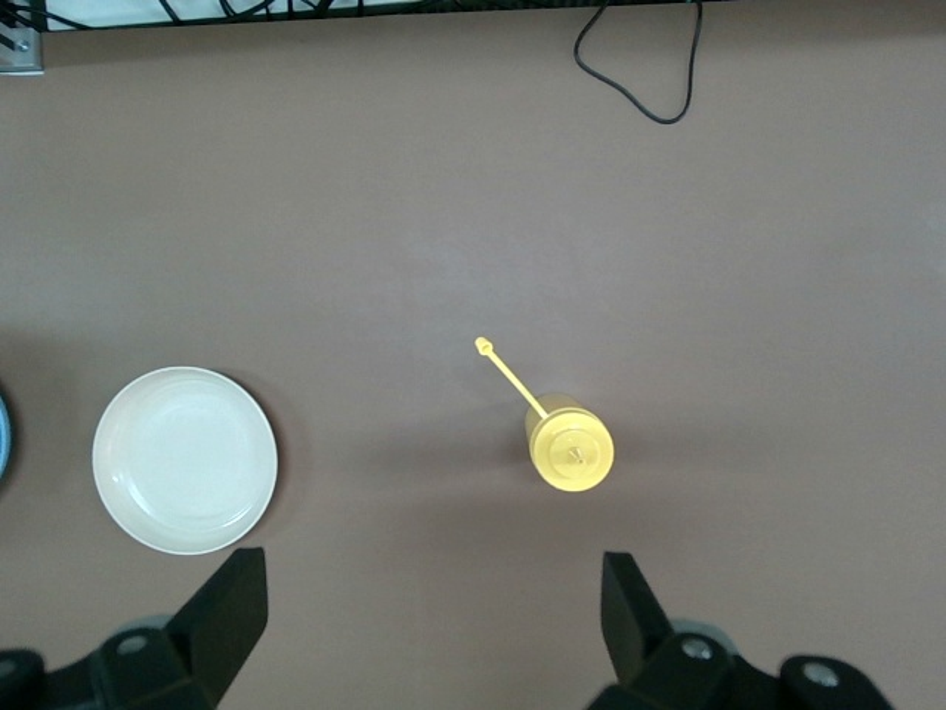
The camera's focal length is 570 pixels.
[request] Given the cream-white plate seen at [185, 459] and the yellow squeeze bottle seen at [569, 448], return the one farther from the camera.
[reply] That would be the cream-white plate.
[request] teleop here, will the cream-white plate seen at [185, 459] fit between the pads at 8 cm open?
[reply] Nope.
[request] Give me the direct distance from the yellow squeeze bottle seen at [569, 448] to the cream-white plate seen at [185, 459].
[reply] Close to 42.6 cm.
